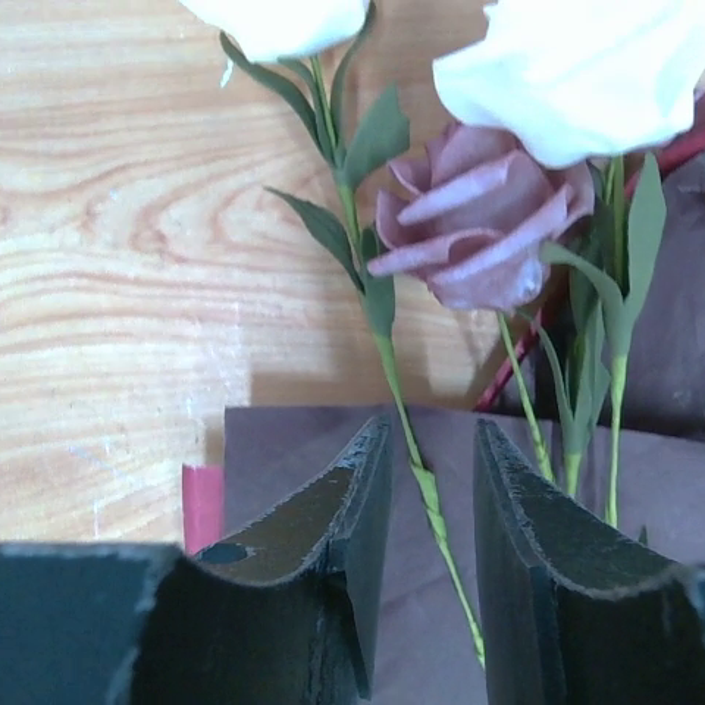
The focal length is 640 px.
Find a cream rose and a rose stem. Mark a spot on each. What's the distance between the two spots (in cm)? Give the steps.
Cream rose: at (580, 72), depth ≈ 10.3 cm
Rose stem: at (507, 338), depth ≈ 17.5 cm
Offset in the image plane ≈ 4.1 cm
Depth offset = 17.5 − 10.3 = 7.2 cm
Straight-line distance = √(offset in the image plane² + depth offset²) = √(4.1² + 7.2²) = 8.3 cm
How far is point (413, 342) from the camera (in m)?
0.178
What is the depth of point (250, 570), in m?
0.066
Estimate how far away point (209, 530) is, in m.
0.167
